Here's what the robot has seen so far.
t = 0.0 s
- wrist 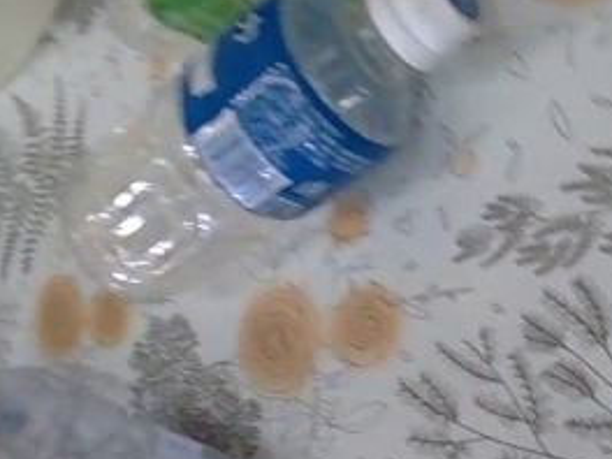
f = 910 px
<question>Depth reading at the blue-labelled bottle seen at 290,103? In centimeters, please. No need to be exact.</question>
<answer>About 27 centimeters.</answer>
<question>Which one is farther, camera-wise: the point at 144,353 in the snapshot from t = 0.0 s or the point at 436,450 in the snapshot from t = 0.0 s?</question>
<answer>The point at 144,353 in the snapshot from t = 0.0 s.</answer>
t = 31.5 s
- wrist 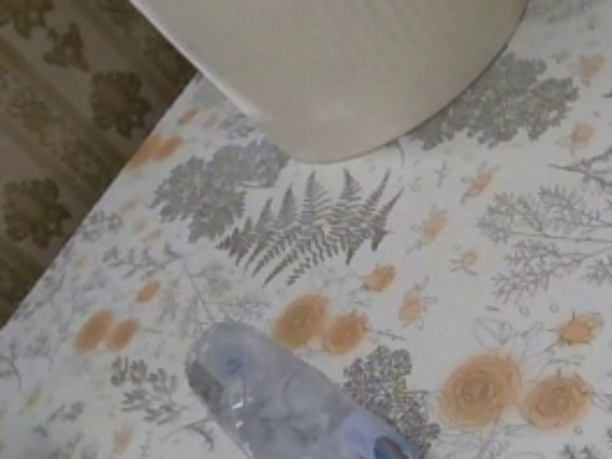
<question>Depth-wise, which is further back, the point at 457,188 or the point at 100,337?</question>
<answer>The point at 100,337.</answer>
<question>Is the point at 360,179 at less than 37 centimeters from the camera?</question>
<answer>No.</answer>
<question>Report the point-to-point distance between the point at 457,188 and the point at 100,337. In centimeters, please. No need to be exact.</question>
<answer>About 30 centimeters.</answer>
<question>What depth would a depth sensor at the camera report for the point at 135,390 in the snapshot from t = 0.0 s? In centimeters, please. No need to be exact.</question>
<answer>About 39 centimeters.</answer>
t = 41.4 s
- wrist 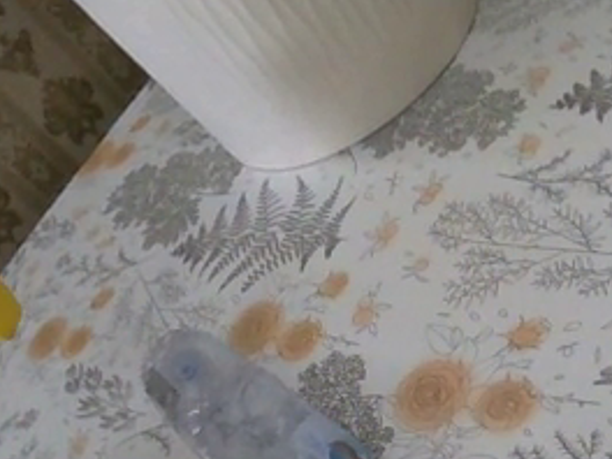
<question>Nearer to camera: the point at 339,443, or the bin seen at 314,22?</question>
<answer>The point at 339,443.</answer>
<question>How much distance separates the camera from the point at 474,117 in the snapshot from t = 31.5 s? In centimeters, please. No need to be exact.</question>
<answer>About 57 centimeters.</answer>
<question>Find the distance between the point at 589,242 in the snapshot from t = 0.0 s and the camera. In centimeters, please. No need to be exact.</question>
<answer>About 26 centimeters.</answer>
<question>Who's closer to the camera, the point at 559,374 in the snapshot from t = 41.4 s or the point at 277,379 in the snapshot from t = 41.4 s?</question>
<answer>The point at 559,374 in the snapshot from t = 41.4 s.</answer>
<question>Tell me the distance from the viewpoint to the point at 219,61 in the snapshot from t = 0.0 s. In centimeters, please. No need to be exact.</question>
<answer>About 28 centimeters.</answer>
